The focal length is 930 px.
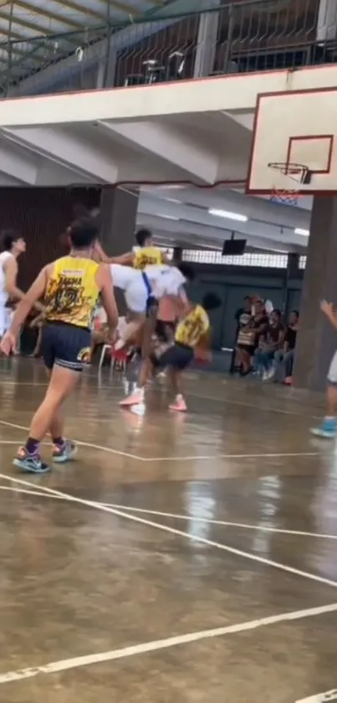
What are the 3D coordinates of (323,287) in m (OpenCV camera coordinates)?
(2.73, -1.12, 16.52)

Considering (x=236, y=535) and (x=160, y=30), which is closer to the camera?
(x=236, y=535)

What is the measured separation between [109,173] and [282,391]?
18.8ft

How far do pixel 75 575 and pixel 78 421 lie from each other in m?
4.92

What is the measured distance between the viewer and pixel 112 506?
527 centimetres

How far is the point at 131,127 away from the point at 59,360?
33.1 ft

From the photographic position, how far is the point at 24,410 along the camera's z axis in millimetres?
9000

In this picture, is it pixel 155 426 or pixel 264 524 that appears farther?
pixel 155 426

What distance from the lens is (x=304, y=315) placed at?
54.9 feet

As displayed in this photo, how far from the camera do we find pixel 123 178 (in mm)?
18219

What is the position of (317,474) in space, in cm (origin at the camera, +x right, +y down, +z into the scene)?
(115, 95, 722)

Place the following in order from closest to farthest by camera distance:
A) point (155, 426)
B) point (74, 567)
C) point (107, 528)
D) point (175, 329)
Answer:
1. point (74, 567)
2. point (107, 528)
3. point (155, 426)
4. point (175, 329)

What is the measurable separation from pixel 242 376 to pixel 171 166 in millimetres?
5095

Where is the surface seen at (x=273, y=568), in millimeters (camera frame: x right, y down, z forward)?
(484, 1002, 4324)

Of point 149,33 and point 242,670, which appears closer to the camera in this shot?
point 242,670

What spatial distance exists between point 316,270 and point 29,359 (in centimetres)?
541

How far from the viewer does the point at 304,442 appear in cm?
904

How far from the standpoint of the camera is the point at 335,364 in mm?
9469

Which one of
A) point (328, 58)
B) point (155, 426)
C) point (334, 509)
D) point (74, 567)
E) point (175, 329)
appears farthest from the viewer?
point (328, 58)

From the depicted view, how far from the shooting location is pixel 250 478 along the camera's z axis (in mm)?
6676

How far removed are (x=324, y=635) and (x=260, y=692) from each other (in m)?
0.67

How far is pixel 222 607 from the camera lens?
144 inches

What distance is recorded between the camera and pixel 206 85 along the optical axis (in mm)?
13375
